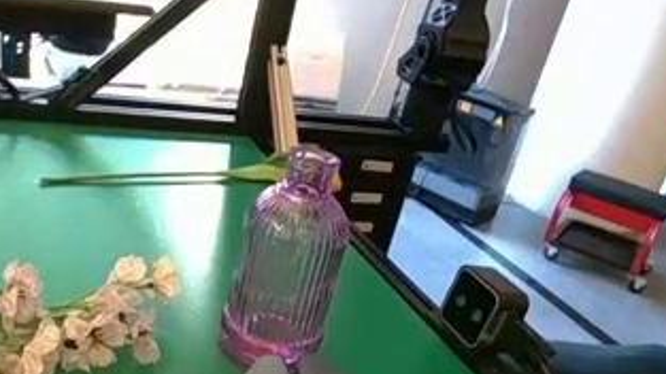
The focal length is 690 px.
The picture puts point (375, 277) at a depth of 562 mm.
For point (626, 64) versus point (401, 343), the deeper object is point (626, 64).
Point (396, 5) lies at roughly 3668 mm from the camera.
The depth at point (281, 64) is 781 mm.
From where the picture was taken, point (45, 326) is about 326 mm away.
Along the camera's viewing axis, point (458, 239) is 2969 mm out.
